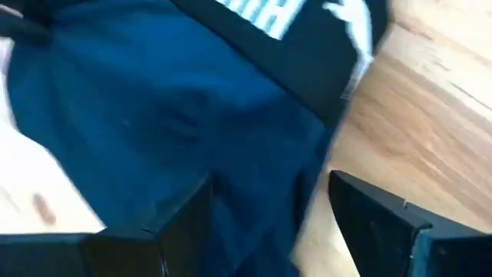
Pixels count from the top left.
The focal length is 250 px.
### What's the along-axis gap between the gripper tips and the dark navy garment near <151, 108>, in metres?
0.041

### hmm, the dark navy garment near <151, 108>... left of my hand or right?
left

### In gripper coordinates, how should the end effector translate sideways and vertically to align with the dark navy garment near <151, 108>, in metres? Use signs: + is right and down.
[-0.065, -0.023]

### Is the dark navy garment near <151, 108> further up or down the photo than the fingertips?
up

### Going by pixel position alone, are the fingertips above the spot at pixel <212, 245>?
yes

